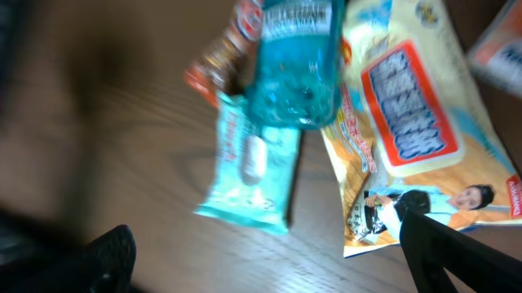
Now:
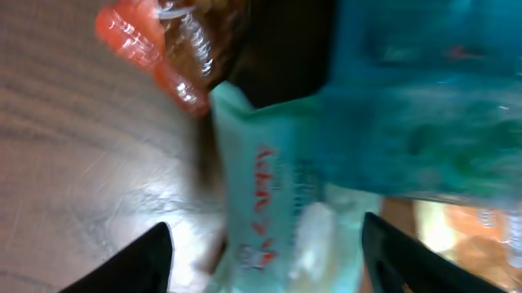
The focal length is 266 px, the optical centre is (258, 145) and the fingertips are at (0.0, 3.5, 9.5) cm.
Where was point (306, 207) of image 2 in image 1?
[250, 137]
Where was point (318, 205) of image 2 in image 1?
[256, 137]
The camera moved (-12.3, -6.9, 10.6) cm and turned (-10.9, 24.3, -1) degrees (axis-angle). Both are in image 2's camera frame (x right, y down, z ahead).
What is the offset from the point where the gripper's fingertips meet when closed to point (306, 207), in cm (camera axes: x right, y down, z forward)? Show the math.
Same point in image 1: (250, 137)
Lens distortion: small
With the camera's turn undone = (250, 137) rotated by (10.9, -24.3, 1) degrees = (127, 79)
Parallax in x = 127 − 306 = -179 px
Pixels from centre = 127 − 258 = -131 px
Depth = (focal length × move right − pixels from centre × move ahead) ÷ parallax = (266 × (-12.3) − (-131) × 10.6) ÷ (-179) = (-3271.8 − (-1388.6)) ÷ (-179) = -1883.2 ÷ (-179) = 10.5 cm
Right of the camera = (x − centre x) × depth ÷ focal length = (306 − 258) × 10.5 ÷ 266 = 1.9 cm
Down from the camera = (y − centre y) × depth ÷ focal length = (207 − 145) × 10.5 ÷ 266 = 2.4 cm
Offset = (right, down, depth) − fingertips = (1.9, 2.4, 10.5) − (0.0, 3.5, 9.5) = (1.9, -1.1, 1.0) cm
Between the fingers? maybe
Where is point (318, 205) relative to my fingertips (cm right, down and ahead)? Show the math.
Same point in image 1: (256, 137)
Lens distortion: small
With the camera's turn undone = (256, 137) rotated by (10.9, -24.3, 1) degrees = (134, 80)
Parallax in x = 134 − 318 = -184 px
Pixels from centre = 134 − 258 = -124 px
Depth = (focal length × move right − pixels from centre × move ahead) ÷ parallax = (266 × (-12.3) − (-124) × 10.6) ÷ (-184) = (-3271.8 − (-1314.4)) ÷ (-184) = -1957.4 ÷ (-184) = 10.6 cm
Right of the camera = (x − centre x) × depth ÷ focal length = (318 − 258) × 10.6 ÷ 266 = 2.4 cm
Down from the camera = (y − centre y) × depth ÷ focal length = (205 − 145) × 10.6 ÷ 266 = 2.4 cm
Offset = (right, down, depth) − fingertips = (2.4, 2.4, 10.6) − (0.0, 3.5, 9.5) = (2.4, -1.1, 1.1) cm
Between the fingers? no
